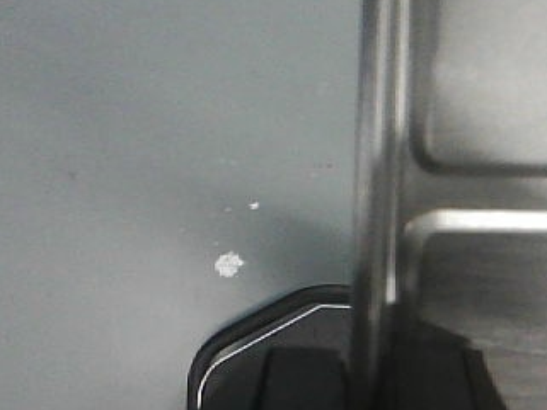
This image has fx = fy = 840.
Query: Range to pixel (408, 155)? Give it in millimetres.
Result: 124 millimetres
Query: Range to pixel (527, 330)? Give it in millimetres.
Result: 131 millimetres
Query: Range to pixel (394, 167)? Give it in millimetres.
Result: 122 millimetres
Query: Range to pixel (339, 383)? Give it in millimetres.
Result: 102 millimetres
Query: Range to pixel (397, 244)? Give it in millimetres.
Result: 123 millimetres
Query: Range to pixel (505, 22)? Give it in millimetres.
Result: 125 millimetres
